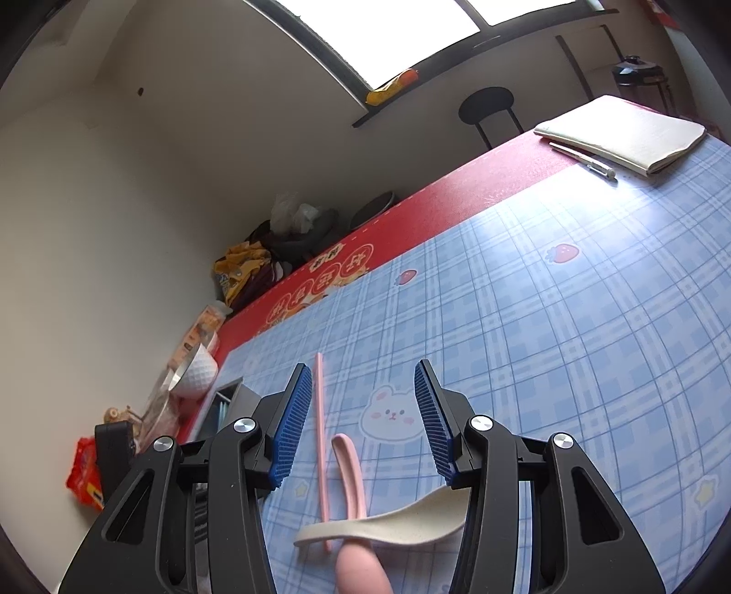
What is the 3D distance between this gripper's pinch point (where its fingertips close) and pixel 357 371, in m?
0.144

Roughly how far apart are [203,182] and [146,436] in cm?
127.5

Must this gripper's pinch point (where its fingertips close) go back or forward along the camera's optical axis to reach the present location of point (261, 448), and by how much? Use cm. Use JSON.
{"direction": "back", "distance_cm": 5.7}

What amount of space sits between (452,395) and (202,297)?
118.7 centimetres

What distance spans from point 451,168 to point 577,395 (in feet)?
3.852

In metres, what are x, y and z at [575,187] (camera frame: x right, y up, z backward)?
(0.228, 0.124, -0.215)

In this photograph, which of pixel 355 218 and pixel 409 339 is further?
pixel 355 218

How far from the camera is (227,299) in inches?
37.19

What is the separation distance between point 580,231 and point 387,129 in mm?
1073

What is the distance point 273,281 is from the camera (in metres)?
0.986

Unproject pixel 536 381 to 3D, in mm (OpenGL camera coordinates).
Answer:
(107, -47, -144)

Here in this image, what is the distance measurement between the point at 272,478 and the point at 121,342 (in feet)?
3.376

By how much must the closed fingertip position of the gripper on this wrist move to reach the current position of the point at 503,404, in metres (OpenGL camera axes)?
(0.086, -0.025, -0.021)

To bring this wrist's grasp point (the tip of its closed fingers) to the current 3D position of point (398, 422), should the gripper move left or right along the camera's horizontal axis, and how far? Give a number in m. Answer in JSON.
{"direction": "right", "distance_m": 0.027}

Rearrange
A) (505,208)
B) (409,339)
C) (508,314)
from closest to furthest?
(508,314)
(409,339)
(505,208)

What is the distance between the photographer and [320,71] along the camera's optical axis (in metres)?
0.883

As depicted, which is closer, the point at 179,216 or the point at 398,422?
the point at 398,422

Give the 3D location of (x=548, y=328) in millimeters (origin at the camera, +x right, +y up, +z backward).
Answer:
(126, -16, -159)

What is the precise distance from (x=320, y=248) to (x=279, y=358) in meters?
0.829

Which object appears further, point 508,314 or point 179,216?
point 179,216

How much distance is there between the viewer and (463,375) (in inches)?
7.30

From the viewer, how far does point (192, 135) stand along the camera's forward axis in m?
1.120

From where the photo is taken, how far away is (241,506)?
0.047m

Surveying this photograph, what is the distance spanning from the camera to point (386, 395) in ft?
0.730

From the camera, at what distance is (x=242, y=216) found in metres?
1.386

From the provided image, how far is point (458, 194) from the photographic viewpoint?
0.387 metres

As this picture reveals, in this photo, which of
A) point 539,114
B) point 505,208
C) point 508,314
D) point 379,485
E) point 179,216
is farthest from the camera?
point 179,216
